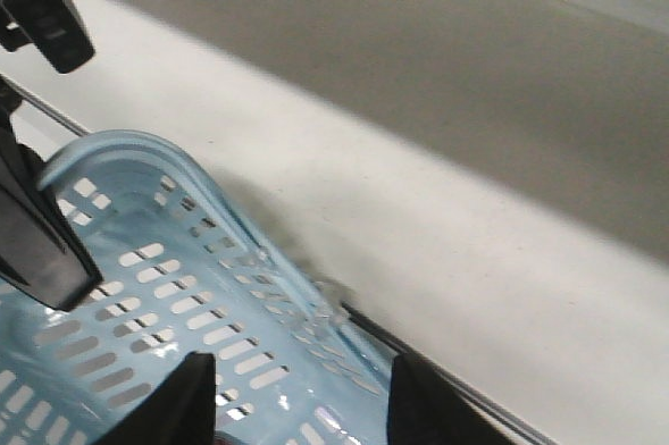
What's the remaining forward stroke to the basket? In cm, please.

21.6 centimeters

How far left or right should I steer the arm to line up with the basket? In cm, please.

left by 17.2 centimeters

